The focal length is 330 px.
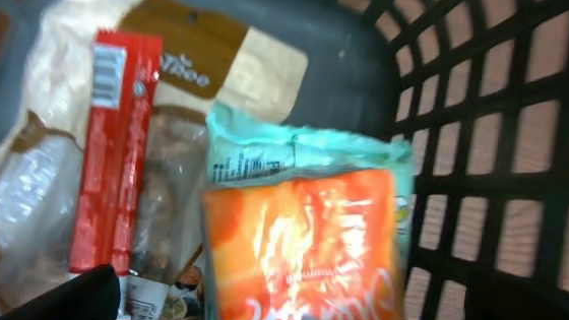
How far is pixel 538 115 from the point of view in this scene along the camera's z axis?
120mm

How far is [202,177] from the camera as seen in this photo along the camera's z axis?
0.19 m

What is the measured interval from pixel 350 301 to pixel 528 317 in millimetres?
38

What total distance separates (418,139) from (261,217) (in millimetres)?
138

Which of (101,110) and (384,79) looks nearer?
(101,110)

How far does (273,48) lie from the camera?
219 mm

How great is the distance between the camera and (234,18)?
219mm

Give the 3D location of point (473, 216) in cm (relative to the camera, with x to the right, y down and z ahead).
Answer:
(7.8, 2.4, 13.5)

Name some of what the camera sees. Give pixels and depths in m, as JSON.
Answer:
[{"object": "brown-and-cream bag", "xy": [236, 74], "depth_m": 0.201}, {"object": "long red wrapper", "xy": [114, 156], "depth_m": 0.167}]

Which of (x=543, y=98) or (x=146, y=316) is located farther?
(x=146, y=316)

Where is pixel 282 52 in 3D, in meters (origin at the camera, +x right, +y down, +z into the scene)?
(-0.001, -0.071, 0.221)

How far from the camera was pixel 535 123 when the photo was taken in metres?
0.12

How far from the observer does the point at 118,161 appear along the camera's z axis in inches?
6.58

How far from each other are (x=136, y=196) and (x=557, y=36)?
0.19m

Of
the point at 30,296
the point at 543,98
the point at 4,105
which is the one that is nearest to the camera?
the point at 543,98

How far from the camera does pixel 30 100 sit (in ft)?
0.59

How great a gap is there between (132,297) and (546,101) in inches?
8.01

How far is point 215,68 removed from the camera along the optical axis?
19.7 cm
